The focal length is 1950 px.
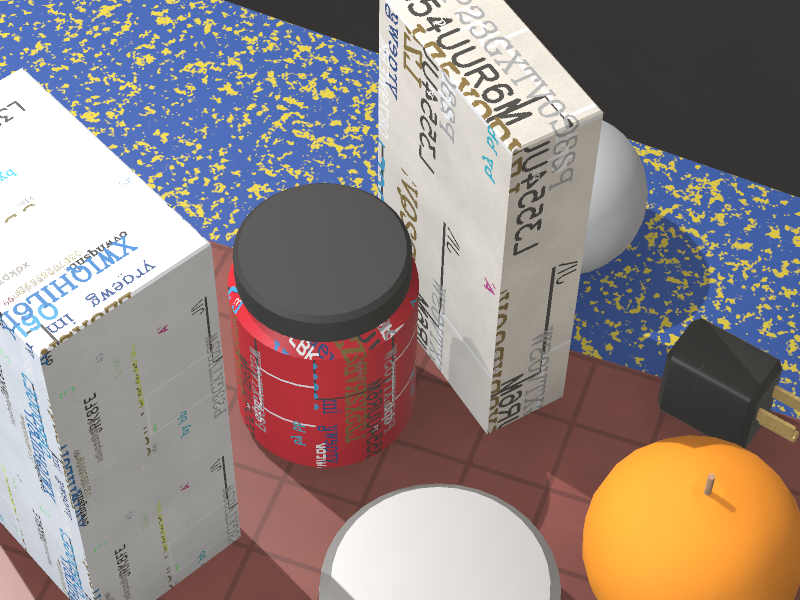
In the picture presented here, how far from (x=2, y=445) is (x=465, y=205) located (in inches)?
7.06

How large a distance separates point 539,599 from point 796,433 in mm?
134

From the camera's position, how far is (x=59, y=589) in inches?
28.24

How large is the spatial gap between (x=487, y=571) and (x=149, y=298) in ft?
0.569

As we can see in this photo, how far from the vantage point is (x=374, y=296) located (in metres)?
0.680

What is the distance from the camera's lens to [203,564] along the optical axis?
724 mm

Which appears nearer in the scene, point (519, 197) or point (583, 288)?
point (519, 197)

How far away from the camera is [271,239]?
0.694 meters

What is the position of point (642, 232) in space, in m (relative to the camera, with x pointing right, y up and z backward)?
(0.103, 0.029, -0.825)

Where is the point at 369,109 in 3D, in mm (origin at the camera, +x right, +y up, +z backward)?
(-14, 85, -865)

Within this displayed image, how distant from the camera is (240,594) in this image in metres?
0.717

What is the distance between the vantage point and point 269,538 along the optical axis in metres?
0.732

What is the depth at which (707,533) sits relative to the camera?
65.5cm

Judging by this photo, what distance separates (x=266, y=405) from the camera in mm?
723

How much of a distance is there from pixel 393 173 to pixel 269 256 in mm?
69

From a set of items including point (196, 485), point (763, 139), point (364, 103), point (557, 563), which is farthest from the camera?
point (763, 139)

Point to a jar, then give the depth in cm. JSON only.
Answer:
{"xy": [324, 324], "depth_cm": 67.5}

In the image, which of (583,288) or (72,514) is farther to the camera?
(583,288)
